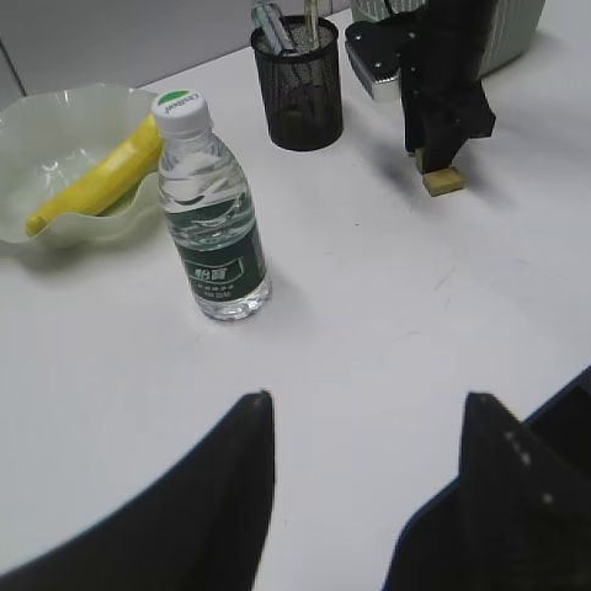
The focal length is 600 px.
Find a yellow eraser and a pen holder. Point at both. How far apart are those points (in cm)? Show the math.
Yellow eraser: at (443, 181), depth: about 53.6 cm
Pen holder: at (298, 83), depth: about 54.5 cm
Offset in the image plane: about 15.7 cm
Depth offset = 54.5 - 53.6 = 0.9 cm
Total distance = sqrt(offset in the image plane^2 + depth offset^2) = sqrt(15.7^2 + 0.9^2) = 15.7 cm
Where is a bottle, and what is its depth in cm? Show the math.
Location: (206, 193)
Edges: (165, 215), (249, 193)
Span in pixels = sqrt((249 - 165)^2 + (215 - 193)^2) = 87 px
Physical span: about 5.5 cm
Distance from the camera = focal length * physical span / span in pixels = 600 * 5.5 / 87 = 37.9 cm
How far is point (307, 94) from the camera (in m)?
0.554
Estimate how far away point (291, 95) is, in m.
0.555
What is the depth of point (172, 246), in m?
0.512
